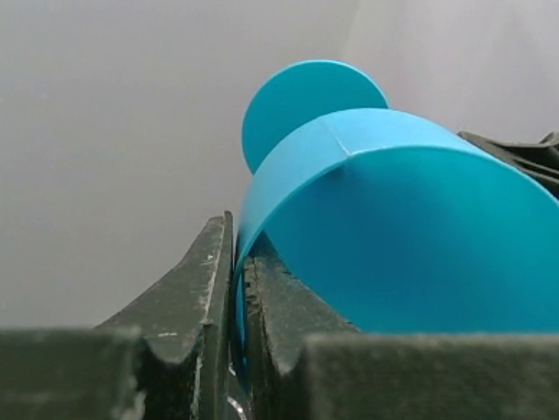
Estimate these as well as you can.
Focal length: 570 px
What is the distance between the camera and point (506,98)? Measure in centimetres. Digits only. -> 80
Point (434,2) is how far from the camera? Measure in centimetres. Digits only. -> 86
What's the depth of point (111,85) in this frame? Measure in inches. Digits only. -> 27
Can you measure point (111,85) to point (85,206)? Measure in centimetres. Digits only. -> 17
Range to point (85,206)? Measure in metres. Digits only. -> 0.75
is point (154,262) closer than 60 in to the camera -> Yes
